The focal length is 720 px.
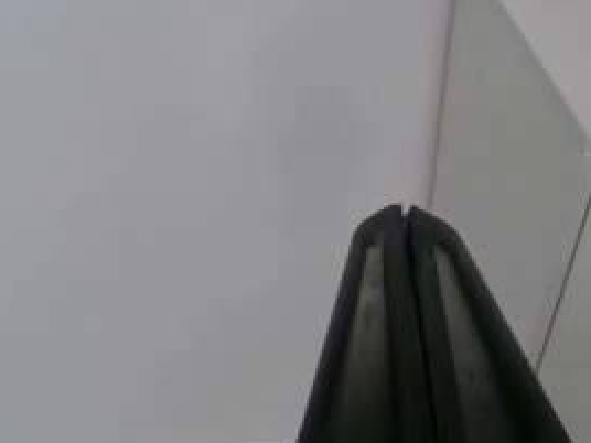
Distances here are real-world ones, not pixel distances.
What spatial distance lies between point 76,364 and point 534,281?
0.543m

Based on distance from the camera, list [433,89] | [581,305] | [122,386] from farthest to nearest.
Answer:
[122,386], [433,89], [581,305]

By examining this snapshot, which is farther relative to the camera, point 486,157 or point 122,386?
point 122,386

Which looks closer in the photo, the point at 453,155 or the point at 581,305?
the point at 581,305

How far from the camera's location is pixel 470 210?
505mm

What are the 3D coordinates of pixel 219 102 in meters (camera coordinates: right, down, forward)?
(-0.058, -0.092, 0.575)

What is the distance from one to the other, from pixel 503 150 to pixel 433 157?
0.197m

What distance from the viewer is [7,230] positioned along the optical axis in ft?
2.112

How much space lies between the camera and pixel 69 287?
27.29 inches

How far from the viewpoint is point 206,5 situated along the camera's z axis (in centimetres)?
52.5

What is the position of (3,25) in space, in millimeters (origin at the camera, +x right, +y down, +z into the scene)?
(-202, -135, 525)

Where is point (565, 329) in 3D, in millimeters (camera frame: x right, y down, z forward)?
(143, 57, 371)

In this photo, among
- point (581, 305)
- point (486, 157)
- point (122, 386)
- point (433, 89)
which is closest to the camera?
point (581, 305)

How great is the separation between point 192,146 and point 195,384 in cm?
32.1

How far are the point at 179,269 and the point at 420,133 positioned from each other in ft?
0.844

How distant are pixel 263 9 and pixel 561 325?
1.001 feet

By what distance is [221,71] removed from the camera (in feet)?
1.831

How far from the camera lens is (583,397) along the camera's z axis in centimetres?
41.0

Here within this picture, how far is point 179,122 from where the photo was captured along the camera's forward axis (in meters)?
0.583

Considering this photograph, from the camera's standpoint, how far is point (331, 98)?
576 mm

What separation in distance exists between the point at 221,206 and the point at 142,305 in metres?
0.148

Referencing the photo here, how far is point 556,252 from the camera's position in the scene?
0.341 metres
